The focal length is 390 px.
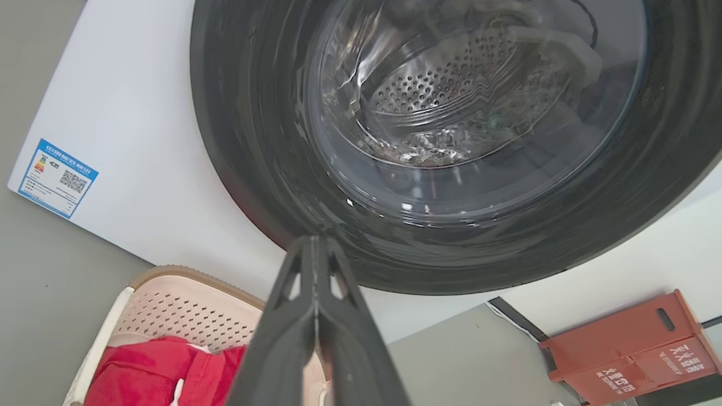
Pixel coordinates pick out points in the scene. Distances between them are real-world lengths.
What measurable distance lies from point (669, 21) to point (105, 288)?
0.637m

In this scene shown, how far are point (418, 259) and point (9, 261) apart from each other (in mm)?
475

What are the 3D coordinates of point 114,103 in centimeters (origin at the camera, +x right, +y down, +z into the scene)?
(-23.7, -9.6, 34.3)

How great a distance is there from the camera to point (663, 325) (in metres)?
1.199

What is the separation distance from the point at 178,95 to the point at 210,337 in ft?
1.009

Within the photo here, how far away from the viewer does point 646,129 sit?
1.213ft

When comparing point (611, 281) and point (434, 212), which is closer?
point (434, 212)

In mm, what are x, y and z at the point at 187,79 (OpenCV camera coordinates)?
(-156, -111, 329)

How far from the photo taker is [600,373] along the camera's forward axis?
124.7 centimetres

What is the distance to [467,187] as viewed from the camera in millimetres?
453

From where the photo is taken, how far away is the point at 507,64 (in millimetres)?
374

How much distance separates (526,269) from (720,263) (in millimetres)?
1090

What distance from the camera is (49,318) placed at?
399mm

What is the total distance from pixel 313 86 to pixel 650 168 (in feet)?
1.067

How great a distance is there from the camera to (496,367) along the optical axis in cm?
110.1

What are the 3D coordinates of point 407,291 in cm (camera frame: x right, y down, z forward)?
(5.5, 10.9, 48.6)

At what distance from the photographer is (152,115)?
353 millimetres

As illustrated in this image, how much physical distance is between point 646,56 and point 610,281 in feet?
3.394

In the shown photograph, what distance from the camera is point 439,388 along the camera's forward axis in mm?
869

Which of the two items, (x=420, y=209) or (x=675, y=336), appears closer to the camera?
(x=420, y=209)

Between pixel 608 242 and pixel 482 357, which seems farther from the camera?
pixel 482 357
